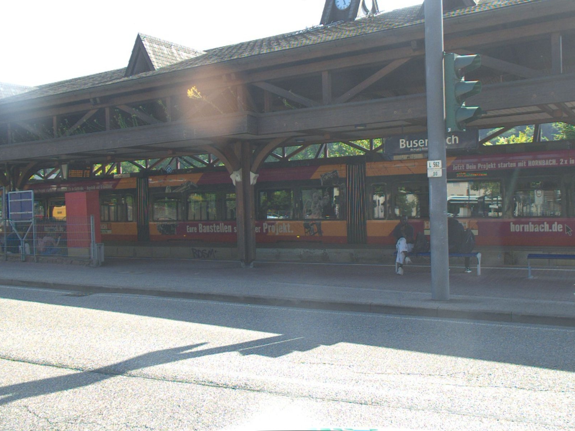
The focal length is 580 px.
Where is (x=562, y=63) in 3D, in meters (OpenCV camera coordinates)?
(5.19, -2.73, 10.81)

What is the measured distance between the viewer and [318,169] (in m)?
22.6

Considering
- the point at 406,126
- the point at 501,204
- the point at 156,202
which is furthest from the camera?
the point at 156,202

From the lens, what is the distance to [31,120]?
19559mm

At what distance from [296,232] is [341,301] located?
46.6 feet

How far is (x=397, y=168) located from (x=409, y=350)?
592 inches

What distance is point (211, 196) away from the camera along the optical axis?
2641 cm

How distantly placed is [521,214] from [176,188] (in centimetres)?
1512

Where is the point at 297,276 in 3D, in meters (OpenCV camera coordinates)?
(0.22, 1.29, 12.80)

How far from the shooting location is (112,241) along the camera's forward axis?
28.9 meters

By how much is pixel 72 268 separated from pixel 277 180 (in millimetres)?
9850

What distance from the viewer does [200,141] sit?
13735 millimetres

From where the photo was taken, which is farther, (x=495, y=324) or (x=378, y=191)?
(x=378, y=191)

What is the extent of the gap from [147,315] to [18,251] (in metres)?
10.9

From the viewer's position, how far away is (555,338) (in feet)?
22.5

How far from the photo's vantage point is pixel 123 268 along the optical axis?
1597 cm

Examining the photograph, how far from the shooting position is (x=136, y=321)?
840 centimetres

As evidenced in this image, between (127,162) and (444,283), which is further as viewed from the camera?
(127,162)

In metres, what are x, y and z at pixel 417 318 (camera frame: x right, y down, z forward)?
(1.87, 1.40, 8.29)

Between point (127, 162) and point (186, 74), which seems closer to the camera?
point (186, 74)

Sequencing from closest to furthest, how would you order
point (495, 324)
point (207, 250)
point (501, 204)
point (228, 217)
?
point (495, 324)
point (501, 204)
point (207, 250)
point (228, 217)

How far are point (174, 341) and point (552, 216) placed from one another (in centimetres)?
1488

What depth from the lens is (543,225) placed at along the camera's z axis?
1845 cm
